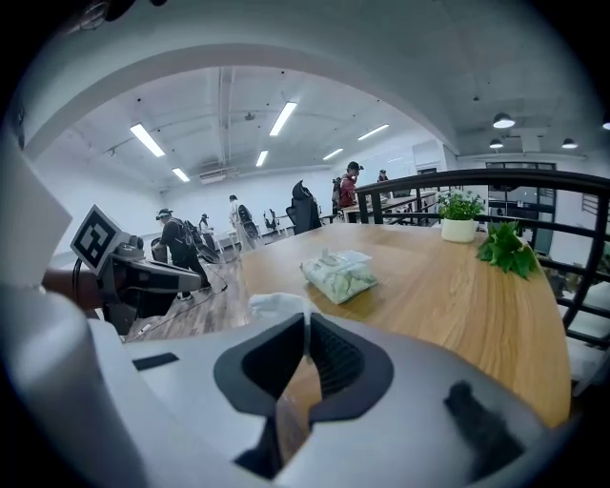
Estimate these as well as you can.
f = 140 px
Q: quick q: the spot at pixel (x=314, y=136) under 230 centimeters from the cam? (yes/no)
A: No
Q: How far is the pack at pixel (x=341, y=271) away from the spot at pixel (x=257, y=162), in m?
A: 5.339 meters
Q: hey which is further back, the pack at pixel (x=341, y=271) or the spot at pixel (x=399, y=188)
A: The spot at pixel (x=399, y=188)
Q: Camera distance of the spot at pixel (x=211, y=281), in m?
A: 2.595 meters
